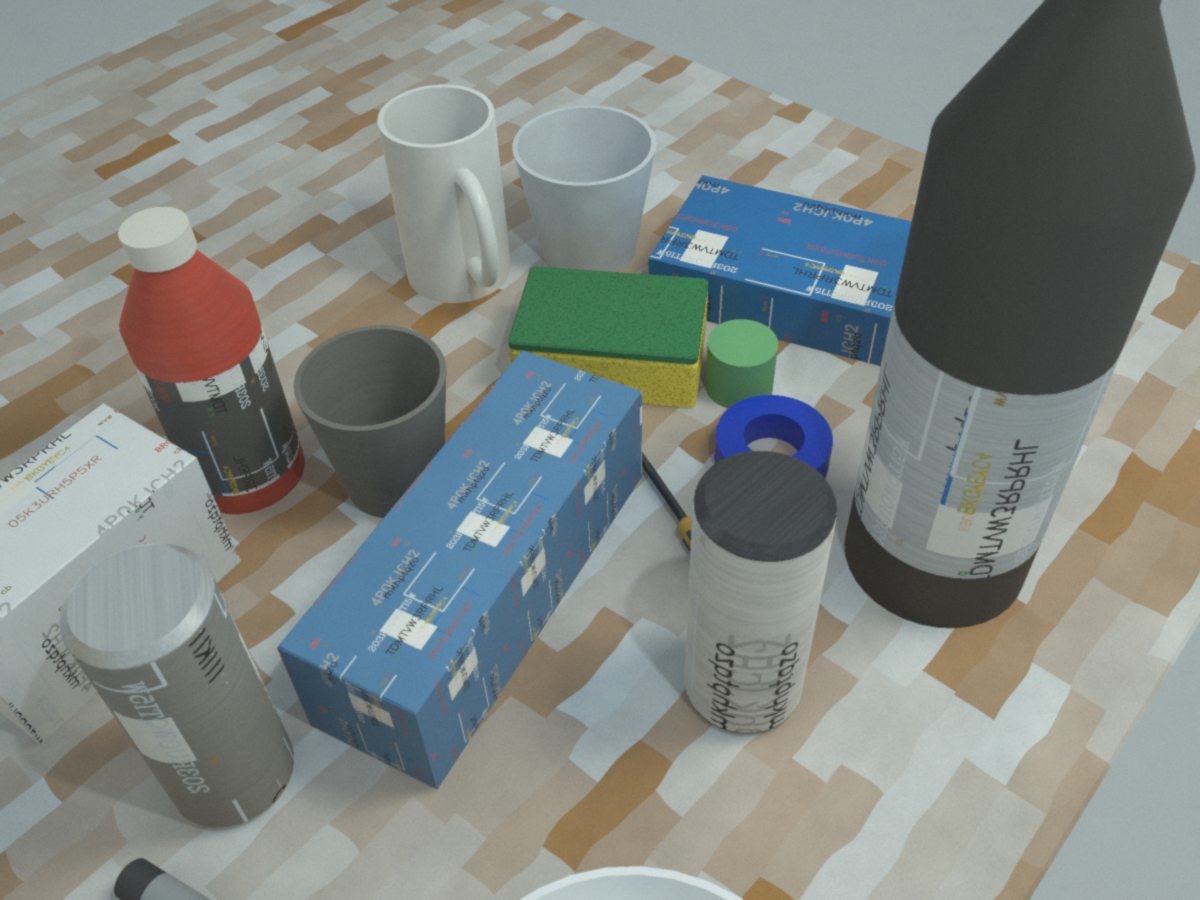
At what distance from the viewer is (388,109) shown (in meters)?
0.655

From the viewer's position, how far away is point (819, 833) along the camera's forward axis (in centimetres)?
47.2

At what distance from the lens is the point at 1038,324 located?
39.8 centimetres

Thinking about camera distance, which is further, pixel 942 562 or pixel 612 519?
pixel 612 519

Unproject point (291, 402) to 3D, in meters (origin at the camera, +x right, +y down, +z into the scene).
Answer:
(-0.177, -0.027, 0.652)

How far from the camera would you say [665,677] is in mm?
524

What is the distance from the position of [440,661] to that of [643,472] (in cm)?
19.0

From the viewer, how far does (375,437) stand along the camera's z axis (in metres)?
0.532

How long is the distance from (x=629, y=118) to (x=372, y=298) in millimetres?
194

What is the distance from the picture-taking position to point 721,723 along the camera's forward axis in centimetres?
49.7

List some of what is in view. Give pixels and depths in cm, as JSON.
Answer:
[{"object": "cup", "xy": [374, 394], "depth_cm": 59.9}, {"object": "cylinder", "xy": [740, 361], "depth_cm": 61.5}]

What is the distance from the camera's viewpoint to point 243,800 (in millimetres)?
466

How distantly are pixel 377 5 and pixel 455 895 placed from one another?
773mm

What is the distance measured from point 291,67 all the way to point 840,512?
595mm

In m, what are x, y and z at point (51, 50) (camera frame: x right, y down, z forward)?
(-1.239, -0.902, 2.571)

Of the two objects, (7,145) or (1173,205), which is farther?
(7,145)

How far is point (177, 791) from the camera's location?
45.4cm

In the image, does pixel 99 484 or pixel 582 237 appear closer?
pixel 99 484
